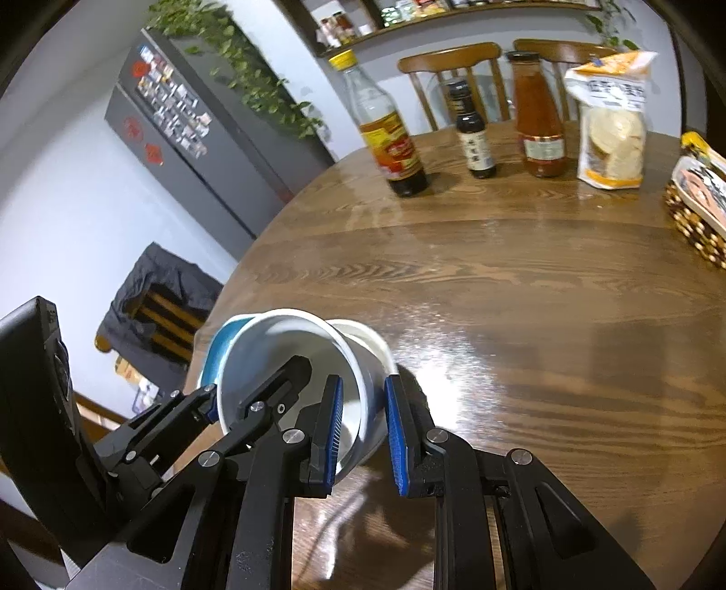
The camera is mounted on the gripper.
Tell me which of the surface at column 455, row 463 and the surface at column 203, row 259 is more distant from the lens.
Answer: The surface at column 203, row 259
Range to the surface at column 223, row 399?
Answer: About 12.8cm
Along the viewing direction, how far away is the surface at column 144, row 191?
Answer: About 125.9cm
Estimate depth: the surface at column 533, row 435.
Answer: About 17.4cm
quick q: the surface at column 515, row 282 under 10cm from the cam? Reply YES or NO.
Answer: NO
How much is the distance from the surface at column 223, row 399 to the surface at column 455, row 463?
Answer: About 11.5cm
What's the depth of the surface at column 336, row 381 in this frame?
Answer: About 11.3cm
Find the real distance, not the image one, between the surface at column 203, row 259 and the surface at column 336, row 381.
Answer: About 199.9cm
